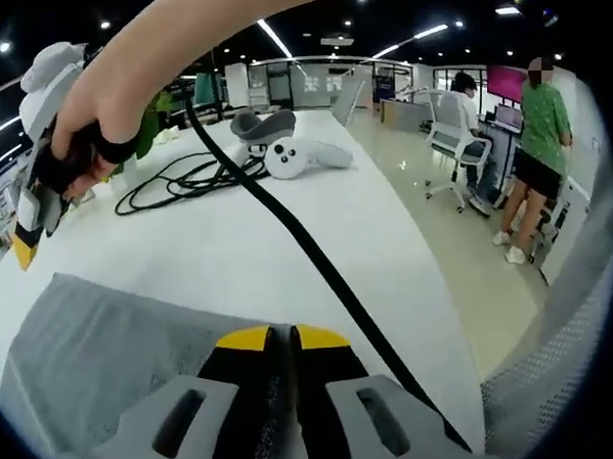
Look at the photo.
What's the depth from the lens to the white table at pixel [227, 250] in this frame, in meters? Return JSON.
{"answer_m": 0.190}
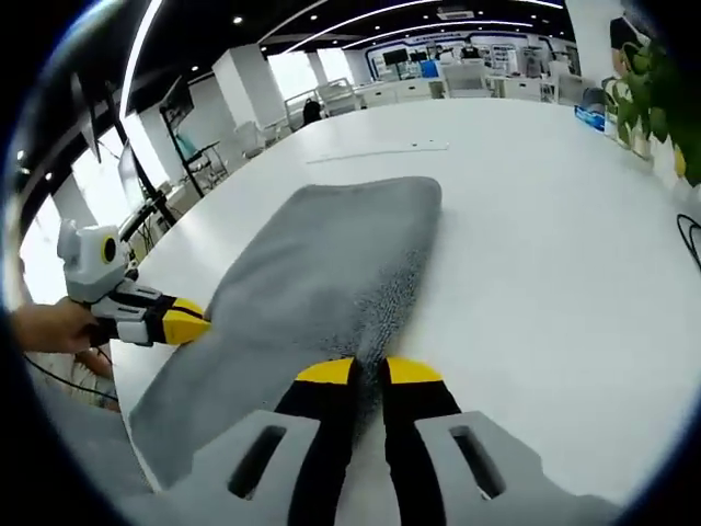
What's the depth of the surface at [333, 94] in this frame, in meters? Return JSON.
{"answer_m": 2.375}
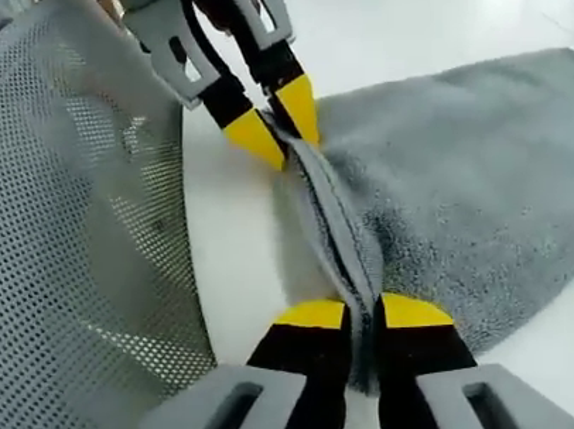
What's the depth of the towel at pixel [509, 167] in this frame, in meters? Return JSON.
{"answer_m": 0.146}
